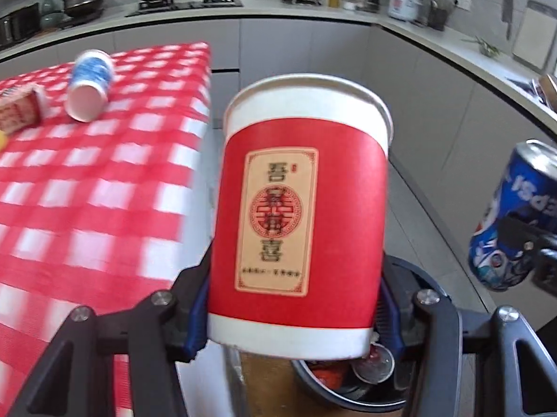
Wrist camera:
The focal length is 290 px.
I'm wondering whether the red paper cup is less wide than 38 millimetres. Answer in JSON. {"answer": false}
